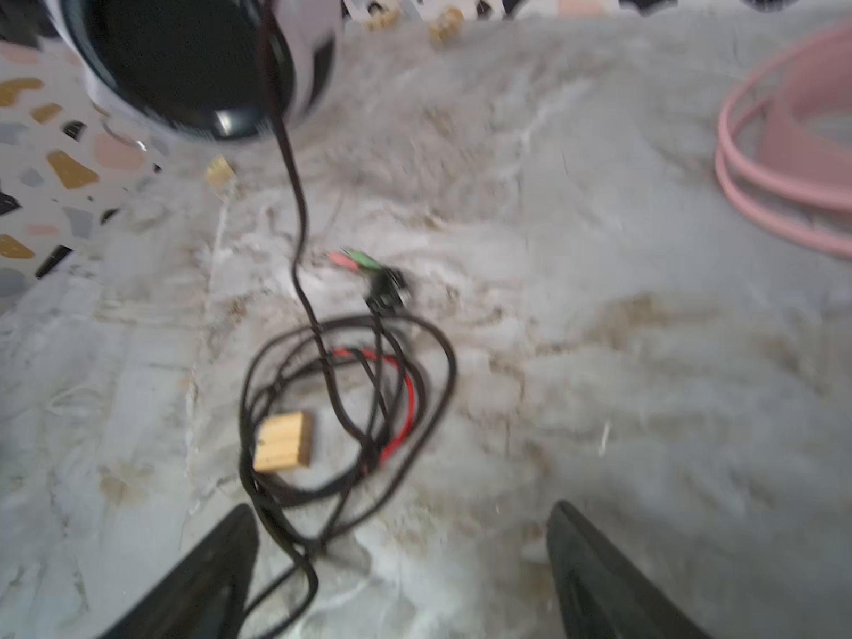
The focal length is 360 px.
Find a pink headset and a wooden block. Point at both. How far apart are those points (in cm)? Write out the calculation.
Pink headset: pixel (803, 169), depth ~ 19.1 cm
Wooden block: pixel (285, 433), depth ~ 22.7 cm
Difference in the image plane ~ 32.2 cm
Depth difference = 22.7 - 19.1 = 3.6 cm
Straight-line distance = sqrt(difference in the image plane**2 + depth difference**2) = sqrt(32.2**2 + 3.6**2) = 32.4 cm
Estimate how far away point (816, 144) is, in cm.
18.1
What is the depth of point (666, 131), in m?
0.267
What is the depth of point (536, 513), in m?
0.173
